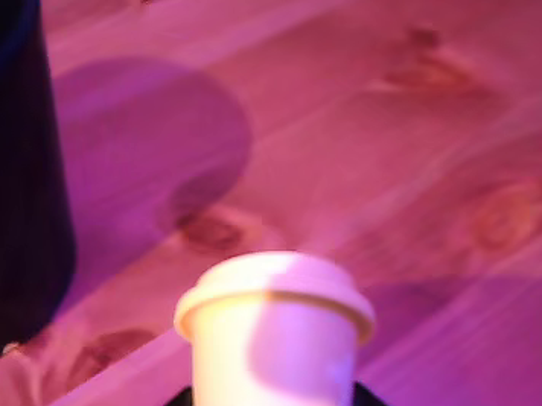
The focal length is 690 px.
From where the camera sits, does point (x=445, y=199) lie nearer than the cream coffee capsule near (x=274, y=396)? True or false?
False
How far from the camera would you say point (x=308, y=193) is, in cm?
Point (x=308, y=193) sits about 25.2 centimetres away.
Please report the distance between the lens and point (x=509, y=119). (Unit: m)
0.293 metres, roughly.
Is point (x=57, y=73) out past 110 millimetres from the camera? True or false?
True
